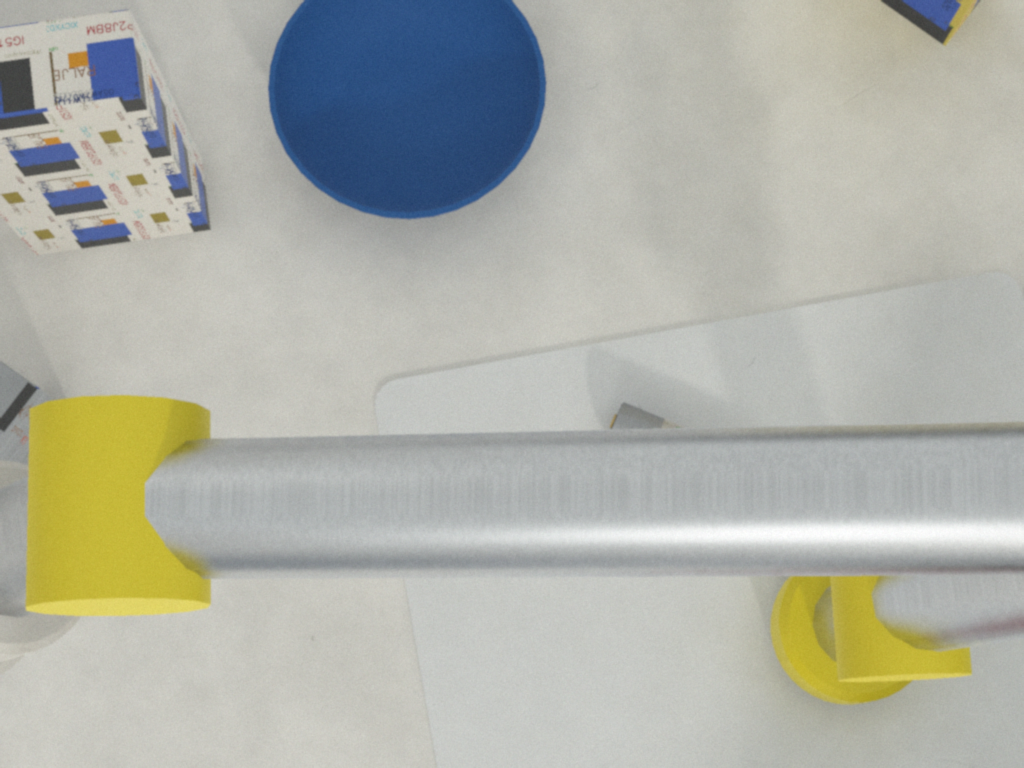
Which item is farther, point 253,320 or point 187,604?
point 253,320

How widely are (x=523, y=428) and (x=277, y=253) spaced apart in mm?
152

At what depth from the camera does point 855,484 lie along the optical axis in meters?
0.478

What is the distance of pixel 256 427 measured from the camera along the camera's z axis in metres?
0.882

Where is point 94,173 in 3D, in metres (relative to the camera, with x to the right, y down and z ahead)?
(-0.186, -0.094, 0.802)

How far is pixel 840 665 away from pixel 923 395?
7.84 inches

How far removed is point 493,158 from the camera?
897mm

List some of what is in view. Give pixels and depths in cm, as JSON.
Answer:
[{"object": "box", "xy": [92, 138], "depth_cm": 76.1}]

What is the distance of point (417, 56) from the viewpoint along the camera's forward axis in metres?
0.919

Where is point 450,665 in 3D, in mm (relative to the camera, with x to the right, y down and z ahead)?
(-29, 134, 856)

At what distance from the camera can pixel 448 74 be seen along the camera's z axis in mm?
918

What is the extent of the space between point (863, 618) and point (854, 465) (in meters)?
0.258

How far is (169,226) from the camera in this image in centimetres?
88.8

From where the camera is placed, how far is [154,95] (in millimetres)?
769

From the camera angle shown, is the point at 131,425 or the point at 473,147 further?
the point at 473,147

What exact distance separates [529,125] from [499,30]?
56 mm

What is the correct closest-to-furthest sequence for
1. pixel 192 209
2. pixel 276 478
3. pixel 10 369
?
pixel 276 478, pixel 10 369, pixel 192 209

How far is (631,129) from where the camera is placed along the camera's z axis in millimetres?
916
